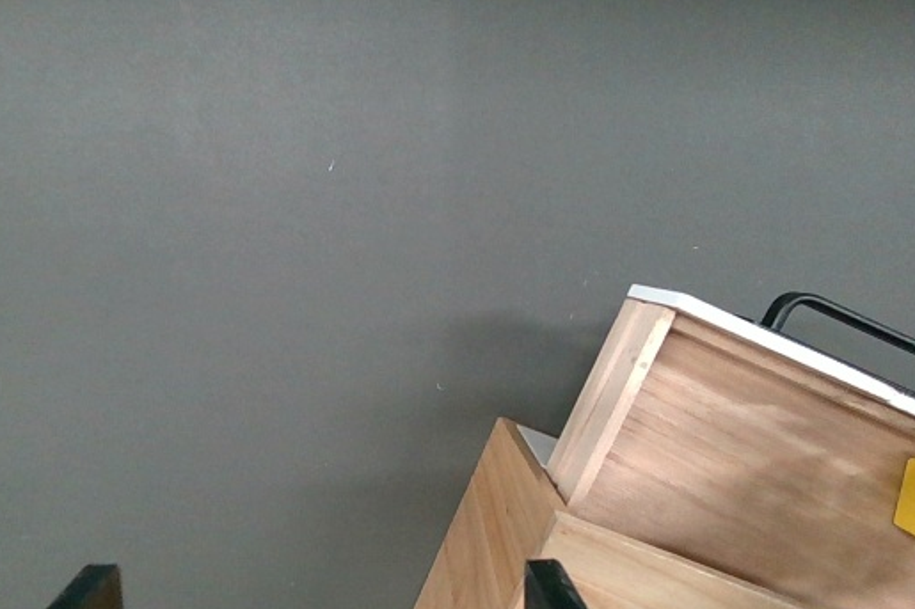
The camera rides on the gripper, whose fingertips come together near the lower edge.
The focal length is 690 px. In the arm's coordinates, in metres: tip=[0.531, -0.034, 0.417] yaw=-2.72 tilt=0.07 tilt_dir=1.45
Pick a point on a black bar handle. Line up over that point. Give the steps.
Black bar handle: at (780, 308)
Going straight down, the gripper lands at: (376, 347)
Error right in the image ≈ 0.251 m
Error up in the image ≈ 0.043 m
Image right, in the arm's axes = (cos(yaw), sin(yaw)) = (cos(-2.72), sin(-2.72)) = (-0.912, -0.409)
Image up, in the arm's axes = (-sin(yaw), cos(yaw)) = (0.409, -0.912)
Move = error right · image right + error up · image up = 0.251 · (-0.912, -0.409) + 0.043 · (0.409, -0.912) = (-0.211, -0.142) m
New position = tip + move = (0.531, -0.034) + (-0.211, -0.142) = (0.320, -0.176) m
Length of the move = √((-0.211)² + (-0.142)²) = 0.254 m
Already lined up (within 0.02 m)? 0.254 ≥ 0.02, so no
